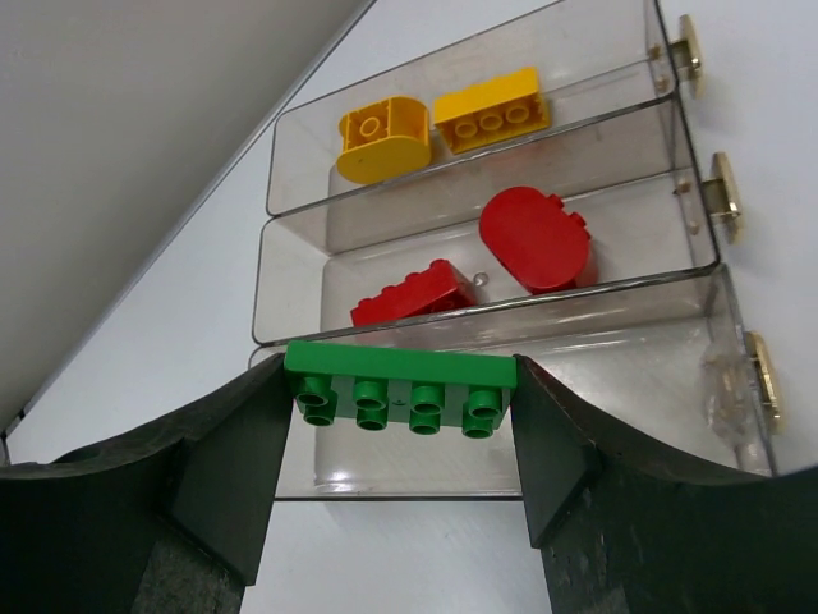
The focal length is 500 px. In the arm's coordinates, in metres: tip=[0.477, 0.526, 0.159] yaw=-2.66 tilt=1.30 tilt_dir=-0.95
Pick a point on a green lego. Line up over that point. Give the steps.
Green lego: at (378, 386)
Spot straight below the gripper: (400, 368)
Error right in the image ≈ 0.000 m
Error up in the image ≈ -0.008 m
Image right, in the arm's axes = (cos(yaw), sin(yaw)) = (cos(-2.66), sin(-2.66)) = (-0.886, -0.463)
Image up, in the arm's axes = (-sin(yaw), cos(yaw)) = (0.463, -0.886)
Move = error right × image right + error up × image up = 0.000 × (-0.886, -0.463) + (-0.008) × (0.463, -0.886) = (-0.004, 0.007) m
New position = tip + move = (0.477, 0.526) + (-0.004, 0.007) = (0.473, 0.533) m
Length of the move = √((-0.004)² + 0.007²) = 0.008 m
Lined up to begin with (within 0.02 m)? 0.008 < 0.02, so yes
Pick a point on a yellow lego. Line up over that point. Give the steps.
Yellow lego: at (504, 108)
Spot straight below the gripper: (400, 368)
Error right in the image ≈ 0.013 m
Error up in the image ≈ 0.176 m
Image right, in the arm's axes = (cos(yaw), sin(yaw)) = (cos(-2.66), sin(-2.66)) = (-0.886, -0.463)
Image up, in the arm's axes = (-sin(yaw), cos(yaw)) = (0.463, -0.886)
Move = error right × image right + error up × image up = 0.013 × (-0.886, -0.463) + 0.176 × (0.463, -0.886) = (0.070, -0.162) m
New position = tip + move = (0.477, 0.526) + (0.070, -0.162) = (0.547, 0.364) m
Length of the move = √(0.070² + (-0.162)²) = 0.176 m
Lined up to begin with (within 0.02 m)? 0.176 ≥ 0.02, so no
